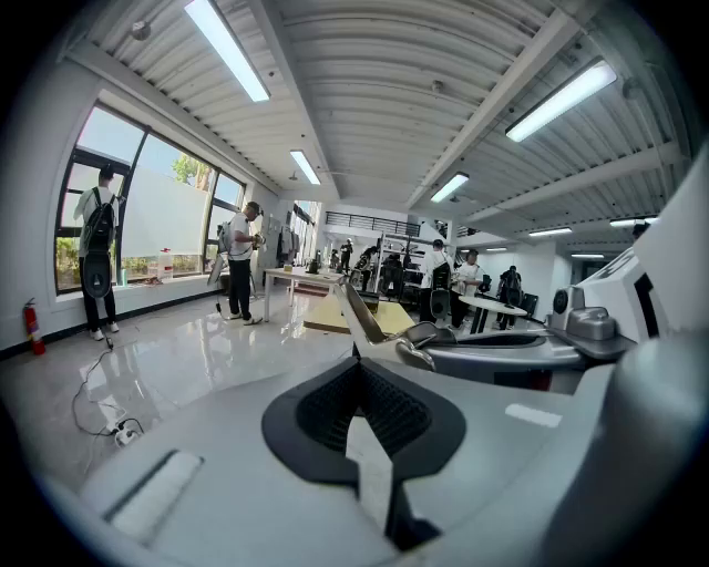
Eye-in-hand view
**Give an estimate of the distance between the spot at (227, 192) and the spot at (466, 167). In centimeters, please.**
Just about 1201.2 centimeters.

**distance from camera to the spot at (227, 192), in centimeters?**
Its depth is about 723.1 centimeters.

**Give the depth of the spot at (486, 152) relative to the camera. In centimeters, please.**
The depth is 426.3 centimeters.

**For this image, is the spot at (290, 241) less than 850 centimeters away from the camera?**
No.

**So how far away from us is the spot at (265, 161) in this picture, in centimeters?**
Depth: 701.9 centimeters.

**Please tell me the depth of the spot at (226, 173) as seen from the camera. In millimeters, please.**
The depth is 6622 millimeters.

